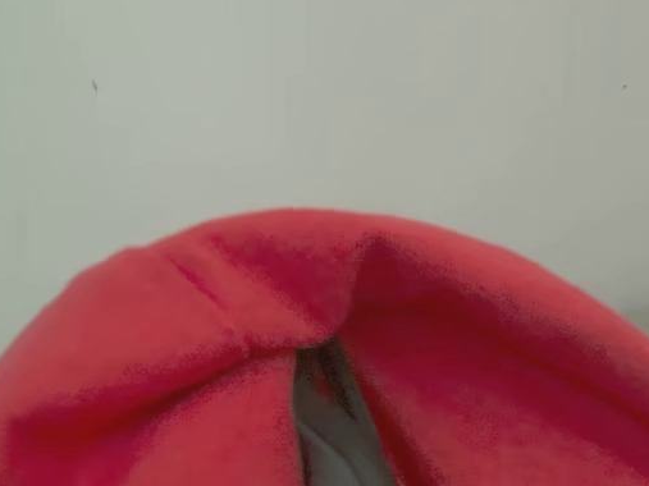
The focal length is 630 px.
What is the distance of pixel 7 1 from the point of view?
0.520 m

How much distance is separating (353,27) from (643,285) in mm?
481

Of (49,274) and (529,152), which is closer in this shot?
(49,274)

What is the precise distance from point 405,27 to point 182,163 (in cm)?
25.3

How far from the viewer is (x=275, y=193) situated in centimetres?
62.8

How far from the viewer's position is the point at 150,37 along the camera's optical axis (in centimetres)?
56.0

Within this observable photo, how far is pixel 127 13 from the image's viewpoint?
54.9 centimetres

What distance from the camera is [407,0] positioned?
0.613 meters

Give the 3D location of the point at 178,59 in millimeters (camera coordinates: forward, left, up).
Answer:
(570, 135, 167)

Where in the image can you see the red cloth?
[485, 453]

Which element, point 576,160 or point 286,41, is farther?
point 576,160

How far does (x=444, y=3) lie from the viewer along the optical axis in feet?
2.046

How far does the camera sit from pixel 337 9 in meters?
0.598

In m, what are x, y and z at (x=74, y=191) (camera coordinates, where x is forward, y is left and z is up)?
(0.573, 0.235, 0.048)

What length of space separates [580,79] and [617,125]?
74 millimetres

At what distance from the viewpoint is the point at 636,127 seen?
0.719 meters

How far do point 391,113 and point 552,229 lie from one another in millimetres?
242
